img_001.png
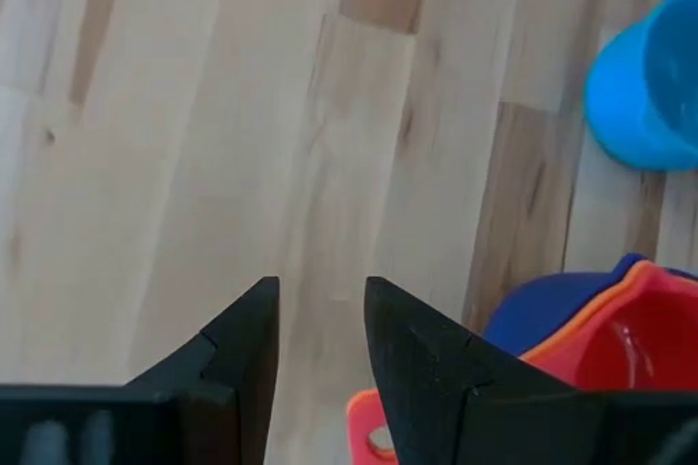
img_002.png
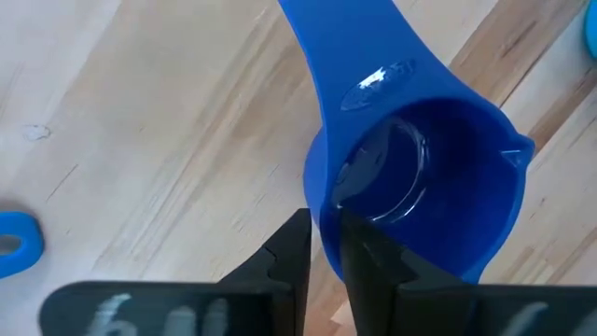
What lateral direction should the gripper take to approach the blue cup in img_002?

Right

